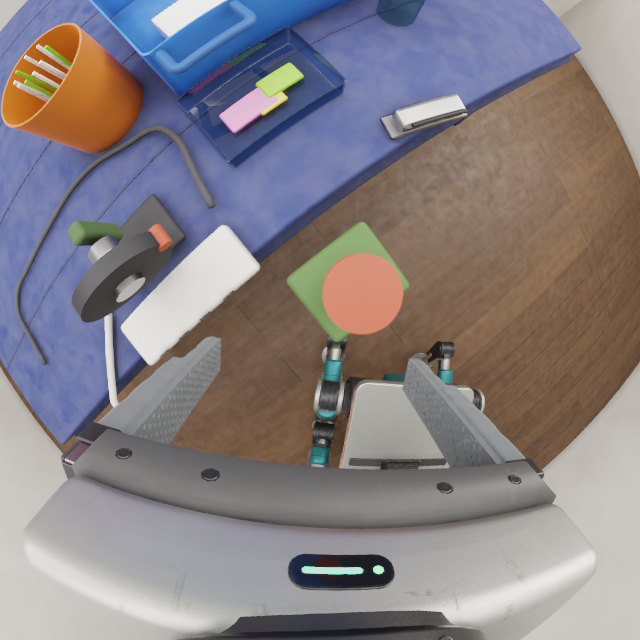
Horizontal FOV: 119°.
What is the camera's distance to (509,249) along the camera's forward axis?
3.950ft

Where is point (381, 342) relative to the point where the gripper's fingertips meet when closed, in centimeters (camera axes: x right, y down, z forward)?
(26.3, 6.4, 107.3)

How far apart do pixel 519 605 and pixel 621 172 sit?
2.357m

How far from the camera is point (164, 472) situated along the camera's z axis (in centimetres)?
6.0

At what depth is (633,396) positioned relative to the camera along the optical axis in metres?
1.294

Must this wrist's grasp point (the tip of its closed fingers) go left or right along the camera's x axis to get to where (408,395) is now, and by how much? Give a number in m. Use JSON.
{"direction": "right", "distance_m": 0.063}

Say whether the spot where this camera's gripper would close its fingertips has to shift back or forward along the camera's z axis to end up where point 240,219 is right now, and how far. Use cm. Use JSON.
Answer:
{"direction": "forward", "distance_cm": 24.3}

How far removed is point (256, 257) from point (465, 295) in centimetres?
104.2

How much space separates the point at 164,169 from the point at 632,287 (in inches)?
97.06

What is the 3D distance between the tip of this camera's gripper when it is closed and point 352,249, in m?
0.249

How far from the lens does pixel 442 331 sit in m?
1.278

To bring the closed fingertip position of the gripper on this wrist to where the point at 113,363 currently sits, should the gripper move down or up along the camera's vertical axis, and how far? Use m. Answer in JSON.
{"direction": "down", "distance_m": 0.050}

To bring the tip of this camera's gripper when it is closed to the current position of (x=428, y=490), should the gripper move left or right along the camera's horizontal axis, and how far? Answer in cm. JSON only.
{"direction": "right", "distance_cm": 3.1}

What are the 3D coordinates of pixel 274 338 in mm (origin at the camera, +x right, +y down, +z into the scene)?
(-188, 76, 1260)

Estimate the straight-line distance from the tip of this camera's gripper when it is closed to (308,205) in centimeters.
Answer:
31.8

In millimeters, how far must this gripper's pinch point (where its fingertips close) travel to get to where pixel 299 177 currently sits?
342

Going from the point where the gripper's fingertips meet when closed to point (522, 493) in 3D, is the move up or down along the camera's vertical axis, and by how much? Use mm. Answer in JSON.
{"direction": "down", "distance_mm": 16}

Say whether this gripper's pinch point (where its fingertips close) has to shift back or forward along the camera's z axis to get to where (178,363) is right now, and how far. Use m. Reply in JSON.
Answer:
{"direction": "back", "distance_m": 0.059}

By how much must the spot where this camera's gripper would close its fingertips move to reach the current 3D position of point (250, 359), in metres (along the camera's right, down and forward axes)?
(-0.291, 0.137, 1.071)

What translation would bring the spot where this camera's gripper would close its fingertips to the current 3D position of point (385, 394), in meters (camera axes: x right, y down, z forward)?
(0.175, 0.164, 0.573)
